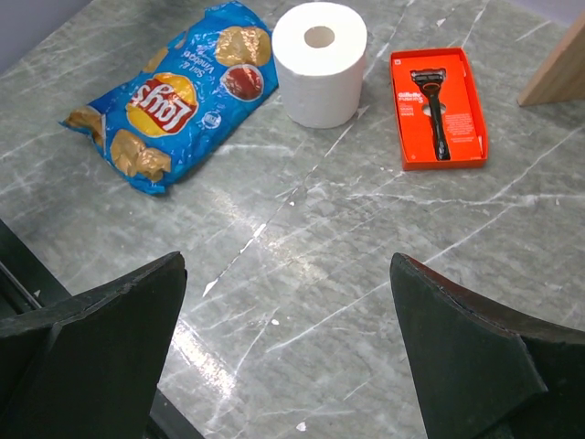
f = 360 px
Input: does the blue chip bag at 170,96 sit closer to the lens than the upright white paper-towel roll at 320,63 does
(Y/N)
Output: N
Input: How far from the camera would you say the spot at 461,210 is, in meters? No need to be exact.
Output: Around 0.42 m.
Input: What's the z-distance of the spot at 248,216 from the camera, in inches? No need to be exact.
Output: The camera is 18 in from the spot at 248,216.
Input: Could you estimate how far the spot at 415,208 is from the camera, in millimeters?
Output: That's 430 mm.
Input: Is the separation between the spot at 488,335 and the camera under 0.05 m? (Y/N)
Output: N
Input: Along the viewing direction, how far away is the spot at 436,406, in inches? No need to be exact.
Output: 4 in or so.
